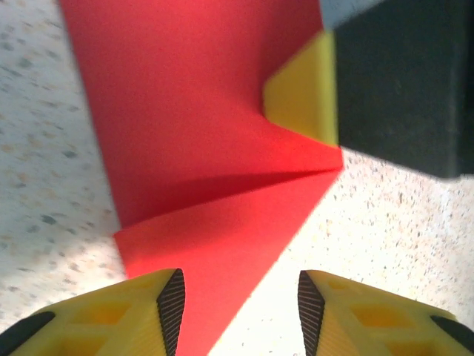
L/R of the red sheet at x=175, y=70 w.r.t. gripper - Left
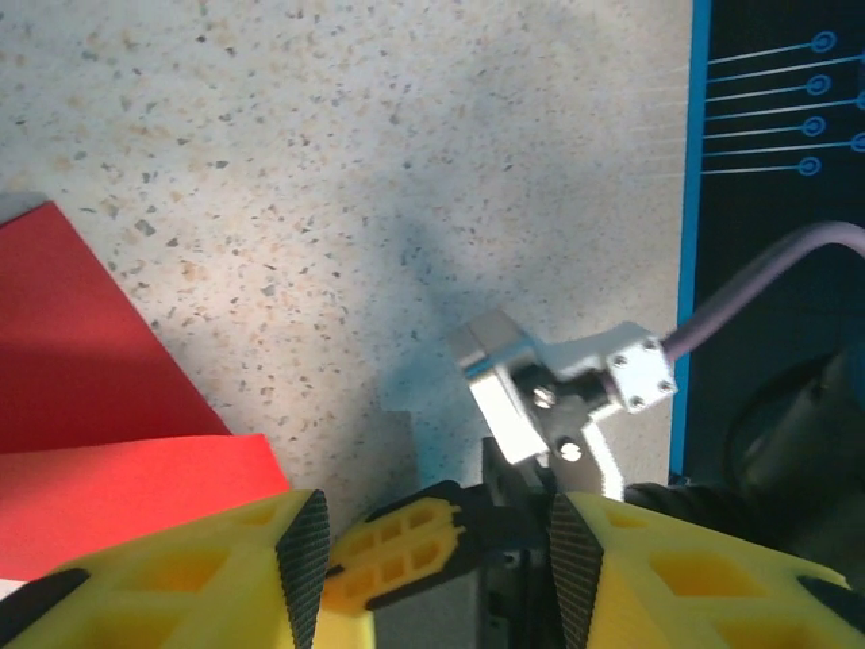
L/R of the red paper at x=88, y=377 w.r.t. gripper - Left
